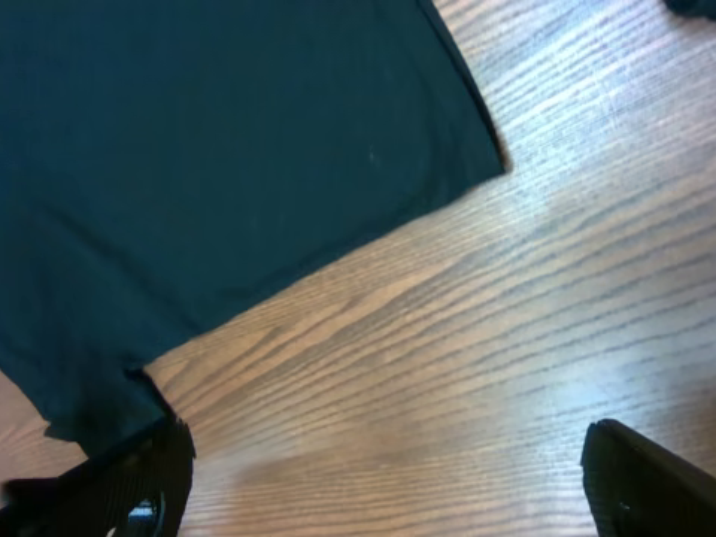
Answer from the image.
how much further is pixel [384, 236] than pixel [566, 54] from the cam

2.9 inches.

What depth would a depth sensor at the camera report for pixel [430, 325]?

11.6 inches.

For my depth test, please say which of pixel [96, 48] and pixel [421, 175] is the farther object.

Pixel [96, 48].

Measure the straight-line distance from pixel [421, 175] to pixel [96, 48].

11.0 inches.

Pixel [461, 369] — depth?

11.5 inches.

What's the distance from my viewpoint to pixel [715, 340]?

8.7 inches.

